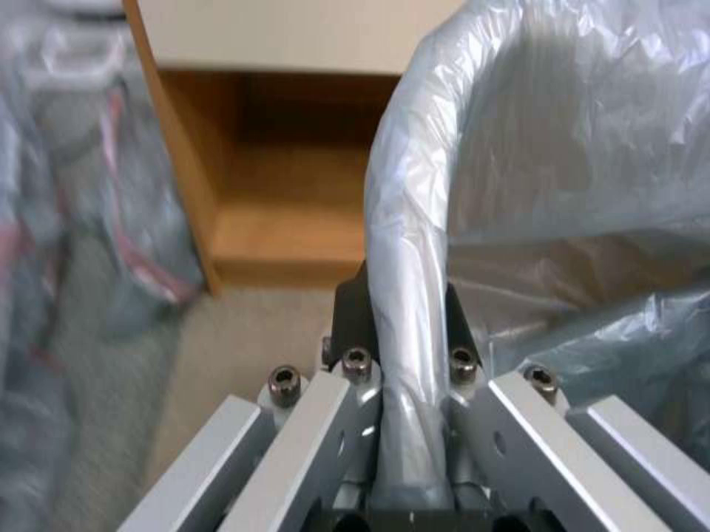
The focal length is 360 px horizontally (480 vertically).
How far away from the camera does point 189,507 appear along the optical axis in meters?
0.065

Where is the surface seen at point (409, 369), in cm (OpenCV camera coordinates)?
(1.5, 2.1, 9.7)

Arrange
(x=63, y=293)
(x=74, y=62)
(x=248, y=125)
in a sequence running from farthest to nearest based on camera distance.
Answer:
(x=74, y=62) > (x=248, y=125) > (x=63, y=293)

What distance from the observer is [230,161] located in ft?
1.865

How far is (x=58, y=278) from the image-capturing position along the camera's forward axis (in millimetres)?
516

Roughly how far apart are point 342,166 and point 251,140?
160 mm

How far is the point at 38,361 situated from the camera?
0.443 meters

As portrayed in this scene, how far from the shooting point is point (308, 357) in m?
0.494

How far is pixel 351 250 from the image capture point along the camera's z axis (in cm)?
50.9

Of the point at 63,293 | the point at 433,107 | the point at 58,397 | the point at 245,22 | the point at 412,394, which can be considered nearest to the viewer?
the point at 412,394

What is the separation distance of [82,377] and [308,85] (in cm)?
48.6

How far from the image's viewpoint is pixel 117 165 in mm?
454

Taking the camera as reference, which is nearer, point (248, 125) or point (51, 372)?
point (51, 372)

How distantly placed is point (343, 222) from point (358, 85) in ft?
0.798

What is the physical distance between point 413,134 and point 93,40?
3.352 ft

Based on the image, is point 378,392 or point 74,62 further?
point 74,62

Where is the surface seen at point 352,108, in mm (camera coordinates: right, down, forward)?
(-5, -221, 680)

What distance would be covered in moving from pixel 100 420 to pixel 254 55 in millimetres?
378

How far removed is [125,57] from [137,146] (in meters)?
0.467

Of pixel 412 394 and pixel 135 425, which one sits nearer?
pixel 412 394

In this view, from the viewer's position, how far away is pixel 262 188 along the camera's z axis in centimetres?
55.7

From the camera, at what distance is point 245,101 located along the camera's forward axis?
65.1 cm

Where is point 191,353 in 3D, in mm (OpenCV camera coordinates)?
(-220, 90, 488)
